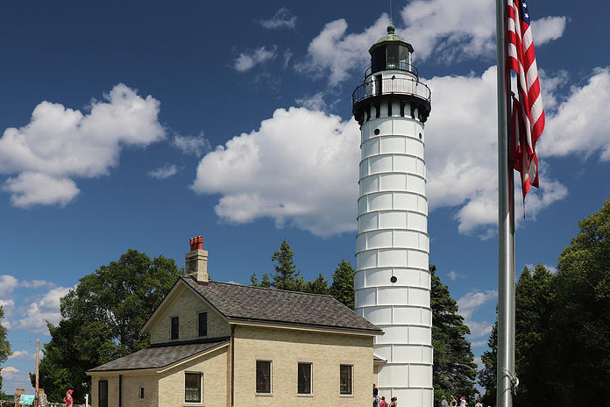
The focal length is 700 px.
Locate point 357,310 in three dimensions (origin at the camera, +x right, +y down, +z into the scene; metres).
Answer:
(3.33, 6.85, 44.30)

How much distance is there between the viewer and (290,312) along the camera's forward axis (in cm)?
3683

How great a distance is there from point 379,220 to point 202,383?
16.8 meters

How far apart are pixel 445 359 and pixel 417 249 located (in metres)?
21.0

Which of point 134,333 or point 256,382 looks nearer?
point 256,382

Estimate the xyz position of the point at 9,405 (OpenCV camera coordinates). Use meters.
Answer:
(-22.67, 15.48, 52.83)

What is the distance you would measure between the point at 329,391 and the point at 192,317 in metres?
8.18

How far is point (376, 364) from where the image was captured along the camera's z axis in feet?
136

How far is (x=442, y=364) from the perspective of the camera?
6113 centimetres

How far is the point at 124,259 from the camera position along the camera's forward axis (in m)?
62.1

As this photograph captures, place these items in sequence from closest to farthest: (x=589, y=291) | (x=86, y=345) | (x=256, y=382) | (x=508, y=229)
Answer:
(x=508, y=229) < (x=256, y=382) < (x=589, y=291) < (x=86, y=345)

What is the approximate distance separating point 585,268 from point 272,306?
64.5 ft

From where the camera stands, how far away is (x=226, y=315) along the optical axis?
109ft

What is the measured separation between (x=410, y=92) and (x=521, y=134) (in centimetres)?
3883

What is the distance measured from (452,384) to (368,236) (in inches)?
931

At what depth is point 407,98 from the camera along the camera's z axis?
4550cm

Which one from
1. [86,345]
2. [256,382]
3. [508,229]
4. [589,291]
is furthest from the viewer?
[86,345]

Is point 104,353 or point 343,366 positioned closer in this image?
point 343,366

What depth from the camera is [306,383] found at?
35.6 metres

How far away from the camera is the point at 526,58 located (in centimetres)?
814

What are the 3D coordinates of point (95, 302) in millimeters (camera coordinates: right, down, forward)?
(-18088, 8501, 59743)

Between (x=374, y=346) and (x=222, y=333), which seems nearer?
(x=222, y=333)

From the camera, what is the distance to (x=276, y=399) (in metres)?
34.3
